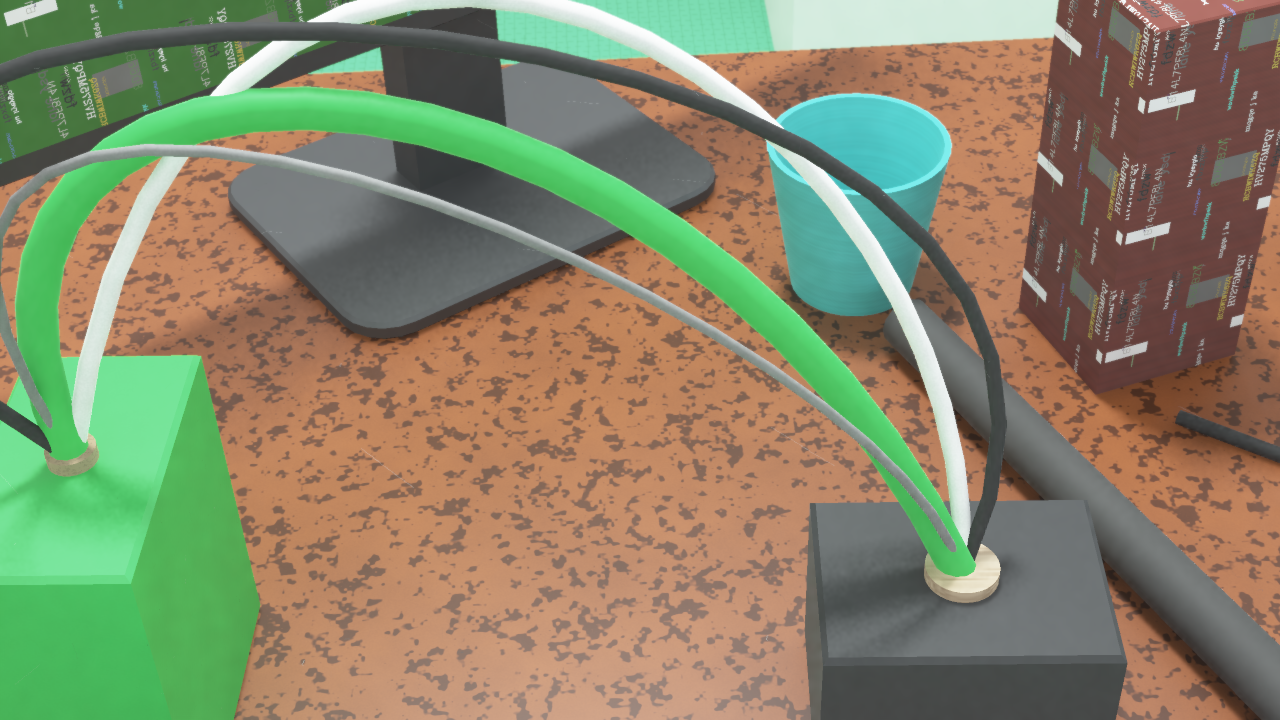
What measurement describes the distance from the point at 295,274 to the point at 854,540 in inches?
14.64

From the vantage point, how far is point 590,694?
71.0cm

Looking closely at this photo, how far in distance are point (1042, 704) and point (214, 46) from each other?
0.464 m

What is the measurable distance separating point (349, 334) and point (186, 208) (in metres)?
0.148

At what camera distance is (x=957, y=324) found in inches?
34.56

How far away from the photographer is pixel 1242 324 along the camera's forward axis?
87.1 cm

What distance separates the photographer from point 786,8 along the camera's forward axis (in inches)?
98.20

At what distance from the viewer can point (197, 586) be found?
2.151 feet

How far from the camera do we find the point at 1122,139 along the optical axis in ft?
2.488

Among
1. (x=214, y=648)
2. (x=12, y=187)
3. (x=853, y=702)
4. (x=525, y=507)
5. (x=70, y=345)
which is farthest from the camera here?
(x=12, y=187)

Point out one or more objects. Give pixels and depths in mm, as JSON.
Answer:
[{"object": "cup", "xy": [884, 158], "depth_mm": 899}]

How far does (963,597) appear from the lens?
640mm

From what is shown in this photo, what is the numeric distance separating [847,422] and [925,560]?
82mm

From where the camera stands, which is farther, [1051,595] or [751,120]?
[1051,595]

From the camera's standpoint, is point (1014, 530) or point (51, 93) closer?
point (1014, 530)

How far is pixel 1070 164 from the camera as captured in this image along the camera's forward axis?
2.637 feet

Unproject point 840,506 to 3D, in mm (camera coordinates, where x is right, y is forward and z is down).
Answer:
(74, 680, 54)

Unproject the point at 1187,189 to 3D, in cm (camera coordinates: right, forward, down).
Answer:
(23.1, 77.5, -7.2)
